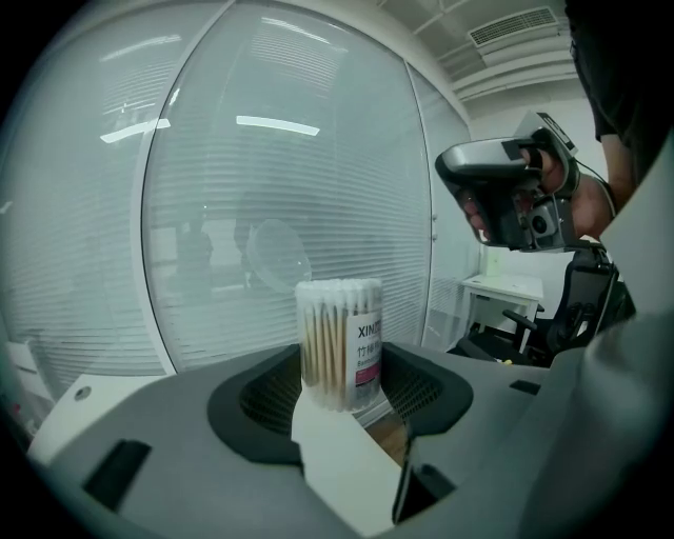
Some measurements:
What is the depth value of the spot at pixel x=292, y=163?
0.36m
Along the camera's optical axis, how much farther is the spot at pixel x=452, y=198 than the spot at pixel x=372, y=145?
0.32m
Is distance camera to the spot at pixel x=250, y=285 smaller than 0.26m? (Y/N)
N
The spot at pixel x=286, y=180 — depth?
0.36m
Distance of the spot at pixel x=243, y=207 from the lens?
0.32m
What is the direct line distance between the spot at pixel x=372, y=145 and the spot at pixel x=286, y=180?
0.35m
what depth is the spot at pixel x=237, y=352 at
0.34m
